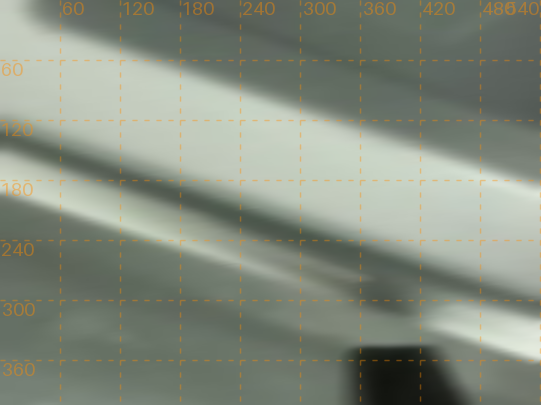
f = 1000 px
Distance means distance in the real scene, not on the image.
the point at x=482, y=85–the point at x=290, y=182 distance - 142 mm
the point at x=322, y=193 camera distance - 249 mm
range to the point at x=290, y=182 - 249 mm
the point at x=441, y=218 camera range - 241 mm
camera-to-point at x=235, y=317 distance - 284 mm
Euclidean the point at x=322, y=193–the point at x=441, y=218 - 29 mm
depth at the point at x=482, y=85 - 367 mm
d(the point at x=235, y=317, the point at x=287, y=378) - 23 mm
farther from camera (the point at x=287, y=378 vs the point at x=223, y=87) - the point at x=287, y=378
